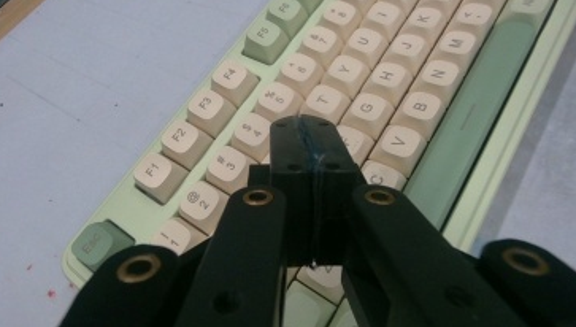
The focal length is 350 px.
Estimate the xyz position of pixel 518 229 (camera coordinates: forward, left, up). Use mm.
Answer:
(141, -94, -27)

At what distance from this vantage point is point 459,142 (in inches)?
5.27

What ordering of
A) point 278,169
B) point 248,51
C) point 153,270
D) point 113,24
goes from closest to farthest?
point 153,270
point 278,169
point 248,51
point 113,24

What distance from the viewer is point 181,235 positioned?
13.3 cm

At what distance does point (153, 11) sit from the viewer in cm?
26.7

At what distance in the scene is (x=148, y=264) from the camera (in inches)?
2.51

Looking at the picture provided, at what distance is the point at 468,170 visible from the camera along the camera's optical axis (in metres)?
0.13

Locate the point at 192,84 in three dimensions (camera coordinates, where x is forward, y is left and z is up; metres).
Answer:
(0.220, 0.061, 0.050)

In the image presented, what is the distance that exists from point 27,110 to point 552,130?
1.054 ft

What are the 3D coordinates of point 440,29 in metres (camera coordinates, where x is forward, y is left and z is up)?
(0.163, -0.071, 0.063)

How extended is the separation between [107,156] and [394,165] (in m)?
0.17

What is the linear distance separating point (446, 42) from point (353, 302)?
12.7 cm

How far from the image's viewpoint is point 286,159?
0.299 ft

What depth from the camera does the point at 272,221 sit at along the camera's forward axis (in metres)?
0.07

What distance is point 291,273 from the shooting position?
125 millimetres

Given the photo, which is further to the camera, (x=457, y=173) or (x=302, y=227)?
(x=457, y=173)

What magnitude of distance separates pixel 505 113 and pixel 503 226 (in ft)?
0.15

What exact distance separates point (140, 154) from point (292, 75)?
0.347 feet

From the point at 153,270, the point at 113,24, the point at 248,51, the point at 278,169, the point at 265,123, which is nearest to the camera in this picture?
the point at 153,270

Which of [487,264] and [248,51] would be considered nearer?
[487,264]

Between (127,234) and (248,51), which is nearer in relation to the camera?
(127,234)

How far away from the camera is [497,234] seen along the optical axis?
14.1 cm

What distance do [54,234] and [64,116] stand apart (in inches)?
3.45
